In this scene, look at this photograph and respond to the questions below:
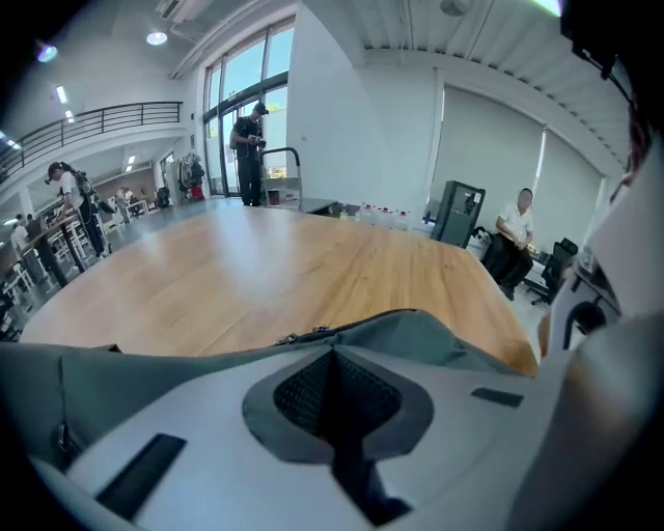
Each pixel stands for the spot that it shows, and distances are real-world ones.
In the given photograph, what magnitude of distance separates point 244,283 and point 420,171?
2534mm

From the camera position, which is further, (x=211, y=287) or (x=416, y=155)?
(x=416, y=155)

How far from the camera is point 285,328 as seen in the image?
6.63 inches

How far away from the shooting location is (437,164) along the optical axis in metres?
1.74

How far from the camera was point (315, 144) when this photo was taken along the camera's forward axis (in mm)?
2156

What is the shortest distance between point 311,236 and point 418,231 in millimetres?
2448

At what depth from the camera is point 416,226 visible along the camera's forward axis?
7.224 feet

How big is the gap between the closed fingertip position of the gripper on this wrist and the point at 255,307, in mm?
132

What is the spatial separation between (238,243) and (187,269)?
0.12 meters

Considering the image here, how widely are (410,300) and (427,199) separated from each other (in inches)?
96.27

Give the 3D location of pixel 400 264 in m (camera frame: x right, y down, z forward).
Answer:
(0.136, -0.006, 0.286)

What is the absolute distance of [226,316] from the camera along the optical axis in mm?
172

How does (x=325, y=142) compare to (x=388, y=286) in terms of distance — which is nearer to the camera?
(x=388, y=286)

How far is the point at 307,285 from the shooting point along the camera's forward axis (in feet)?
0.75

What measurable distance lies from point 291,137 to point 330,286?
310.8 centimetres

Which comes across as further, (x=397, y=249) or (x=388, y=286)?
(x=397, y=249)

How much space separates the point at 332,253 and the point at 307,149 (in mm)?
2771

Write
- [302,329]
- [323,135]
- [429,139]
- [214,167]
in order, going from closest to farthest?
[302,329] → [429,139] → [323,135] → [214,167]

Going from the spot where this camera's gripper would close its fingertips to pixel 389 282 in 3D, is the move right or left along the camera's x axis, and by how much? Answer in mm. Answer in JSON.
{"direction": "right", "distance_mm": 87}

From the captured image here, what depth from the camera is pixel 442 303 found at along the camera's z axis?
20.4 cm

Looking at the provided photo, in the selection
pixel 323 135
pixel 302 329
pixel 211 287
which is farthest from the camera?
pixel 323 135

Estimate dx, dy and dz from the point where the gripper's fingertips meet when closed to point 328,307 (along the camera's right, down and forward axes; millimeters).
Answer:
(-11, -2, 89)

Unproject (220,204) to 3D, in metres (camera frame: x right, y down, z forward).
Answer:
(-2.605, -1.502, 3.115)

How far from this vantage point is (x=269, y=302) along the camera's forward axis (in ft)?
0.65

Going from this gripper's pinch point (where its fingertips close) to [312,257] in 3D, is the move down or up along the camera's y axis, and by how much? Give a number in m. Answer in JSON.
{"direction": "up", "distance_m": 0.073}

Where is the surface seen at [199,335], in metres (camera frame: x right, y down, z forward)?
(-0.154, 0.080, 0.144)

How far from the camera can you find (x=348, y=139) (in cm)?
196.3
